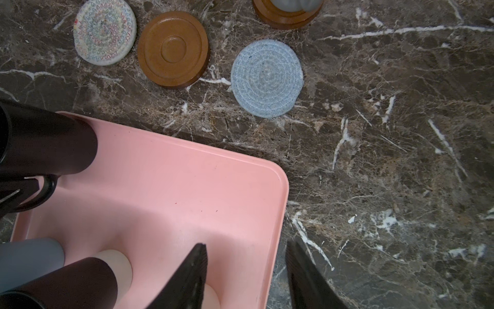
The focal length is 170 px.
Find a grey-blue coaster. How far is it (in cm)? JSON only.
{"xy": [266, 69], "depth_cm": 25.1}
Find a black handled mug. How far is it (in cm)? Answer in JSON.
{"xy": [49, 143], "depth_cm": 20.1}
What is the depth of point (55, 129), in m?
0.21
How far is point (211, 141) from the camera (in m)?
0.26
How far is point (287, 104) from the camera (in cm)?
24.6
